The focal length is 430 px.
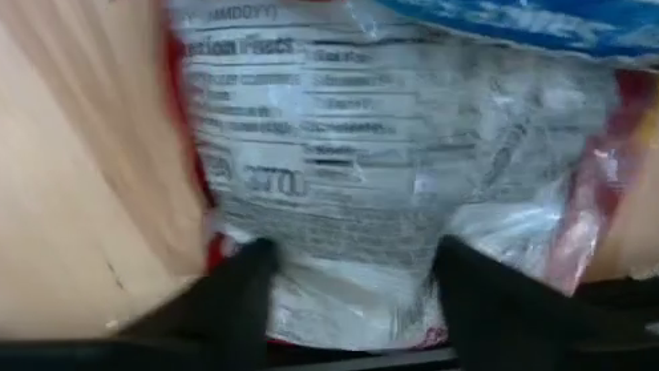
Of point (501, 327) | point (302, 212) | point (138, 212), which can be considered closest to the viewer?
point (501, 327)

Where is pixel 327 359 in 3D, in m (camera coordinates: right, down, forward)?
(-0.001, 0.066, 0.164)

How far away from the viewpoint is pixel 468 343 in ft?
0.28

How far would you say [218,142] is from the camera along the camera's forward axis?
9.3cm

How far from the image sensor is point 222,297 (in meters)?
0.07

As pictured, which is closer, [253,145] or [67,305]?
[253,145]

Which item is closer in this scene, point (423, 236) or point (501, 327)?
point (501, 327)

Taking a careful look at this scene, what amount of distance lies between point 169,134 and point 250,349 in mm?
65

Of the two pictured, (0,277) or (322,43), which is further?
(0,277)

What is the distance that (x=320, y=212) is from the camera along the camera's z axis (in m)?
0.10

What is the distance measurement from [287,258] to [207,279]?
2.9cm

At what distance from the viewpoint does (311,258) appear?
103mm

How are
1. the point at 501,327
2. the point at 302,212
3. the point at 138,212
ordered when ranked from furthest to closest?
the point at 138,212 → the point at 302,212 → the point at 501,327

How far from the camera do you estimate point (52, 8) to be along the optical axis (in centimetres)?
9.8

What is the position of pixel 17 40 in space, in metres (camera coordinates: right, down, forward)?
(-0.076, -0.035, 0.101)

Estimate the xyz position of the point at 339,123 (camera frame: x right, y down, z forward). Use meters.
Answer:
(0.002, -0.013, 0.087)

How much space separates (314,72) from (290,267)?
4.8 centimetres

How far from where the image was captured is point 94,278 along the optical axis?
0.14 meters

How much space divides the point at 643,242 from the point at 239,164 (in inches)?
5.43

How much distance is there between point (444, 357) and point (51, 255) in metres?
0.14

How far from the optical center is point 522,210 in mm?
109

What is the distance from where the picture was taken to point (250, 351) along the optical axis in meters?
0.08

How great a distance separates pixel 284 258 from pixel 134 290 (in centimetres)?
6.9
